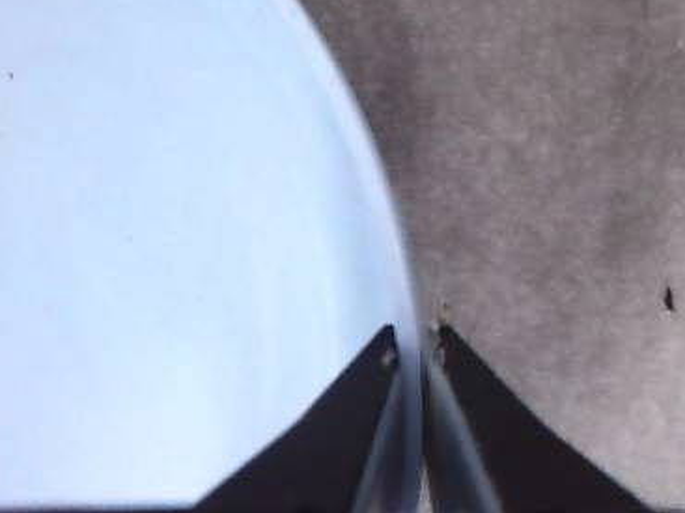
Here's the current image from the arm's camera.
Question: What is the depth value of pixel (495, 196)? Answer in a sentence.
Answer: Measured from the camera, pixel (495, 196) is 22.3 cm away.

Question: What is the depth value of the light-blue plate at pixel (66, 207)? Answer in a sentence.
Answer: Measured from the camera, the light-blue plate at pixel (66, 207) is 18.9 cm away.

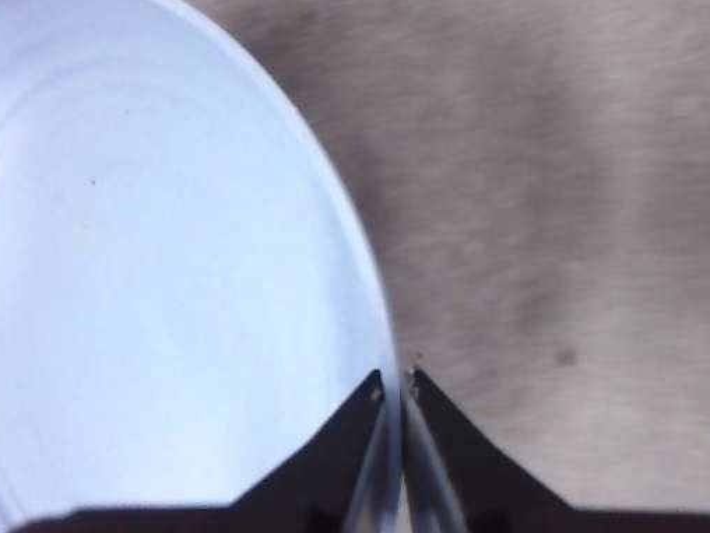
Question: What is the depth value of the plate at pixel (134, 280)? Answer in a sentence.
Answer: Measured from the camera, the plate at pixel (134, 280) is 18.9 cm away.

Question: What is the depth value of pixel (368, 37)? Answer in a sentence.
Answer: Measured from the camera, pixel (368, 37) is 24.6 cm away.

